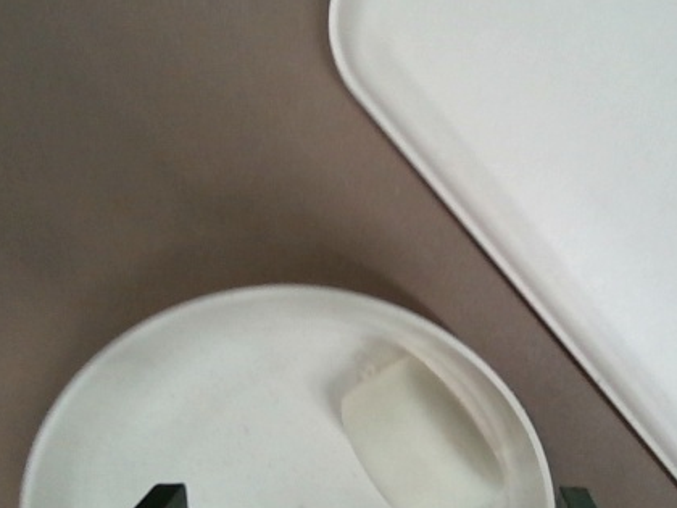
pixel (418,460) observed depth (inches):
8.8
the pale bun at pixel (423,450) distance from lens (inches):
8.8
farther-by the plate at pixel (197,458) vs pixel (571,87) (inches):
1.3
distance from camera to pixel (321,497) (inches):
10.0
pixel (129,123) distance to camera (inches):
9.2
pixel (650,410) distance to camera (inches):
9.4
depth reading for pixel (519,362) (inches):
9.5
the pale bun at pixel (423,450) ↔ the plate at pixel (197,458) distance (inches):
3.6
